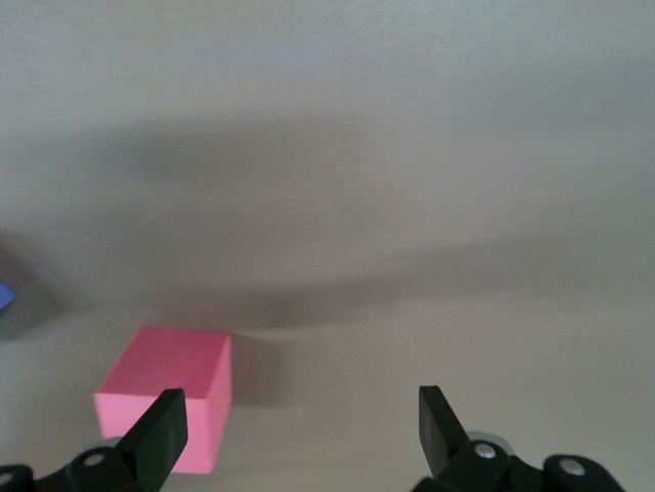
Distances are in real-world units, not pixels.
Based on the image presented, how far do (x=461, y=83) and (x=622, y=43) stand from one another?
7.8 centimetres

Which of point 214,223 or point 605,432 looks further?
point 605,432

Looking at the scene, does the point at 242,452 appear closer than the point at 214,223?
No

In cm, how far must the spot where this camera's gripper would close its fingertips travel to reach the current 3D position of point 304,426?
15.5

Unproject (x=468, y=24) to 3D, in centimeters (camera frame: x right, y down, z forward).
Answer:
(6.6, -10.6, 18.6)

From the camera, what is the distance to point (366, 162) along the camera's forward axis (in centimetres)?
21.4

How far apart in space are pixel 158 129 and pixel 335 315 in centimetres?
14.9

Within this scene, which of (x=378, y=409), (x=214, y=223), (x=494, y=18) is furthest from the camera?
(x=378, y=409)

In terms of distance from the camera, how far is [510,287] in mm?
248

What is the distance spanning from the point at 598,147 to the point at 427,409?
0.174 meters

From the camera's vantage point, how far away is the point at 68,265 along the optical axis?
240 millimetres

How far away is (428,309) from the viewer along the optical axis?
0.834ft

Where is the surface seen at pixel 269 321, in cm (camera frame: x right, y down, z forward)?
(-3.9, 4.8, 25.8)

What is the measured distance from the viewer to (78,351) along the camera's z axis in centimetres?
26.7

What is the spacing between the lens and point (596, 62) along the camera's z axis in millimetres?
194

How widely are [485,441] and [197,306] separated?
194mm

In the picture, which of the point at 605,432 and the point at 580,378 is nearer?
the point at 580,378

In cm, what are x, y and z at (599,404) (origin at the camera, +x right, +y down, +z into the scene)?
(19.9, 11.6, 29.0)

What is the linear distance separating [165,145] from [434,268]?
0.552 ft

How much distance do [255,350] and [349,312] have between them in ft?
0.230

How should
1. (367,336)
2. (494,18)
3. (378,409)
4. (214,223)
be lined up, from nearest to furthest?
(494,18), (214,223), (367,336), (378,409)

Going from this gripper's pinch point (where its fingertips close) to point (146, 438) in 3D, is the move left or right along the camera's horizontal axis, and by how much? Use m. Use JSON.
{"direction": "left", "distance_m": 0.044}

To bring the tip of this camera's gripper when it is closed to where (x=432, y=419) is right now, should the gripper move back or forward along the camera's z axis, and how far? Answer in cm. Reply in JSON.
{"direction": "back", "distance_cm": 3.5}

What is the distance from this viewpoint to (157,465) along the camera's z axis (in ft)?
0.405

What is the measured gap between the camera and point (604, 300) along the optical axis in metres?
0.253

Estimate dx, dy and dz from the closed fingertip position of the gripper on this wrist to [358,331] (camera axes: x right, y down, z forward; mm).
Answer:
(30, -4, 98)

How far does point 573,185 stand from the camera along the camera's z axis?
22.0 cm
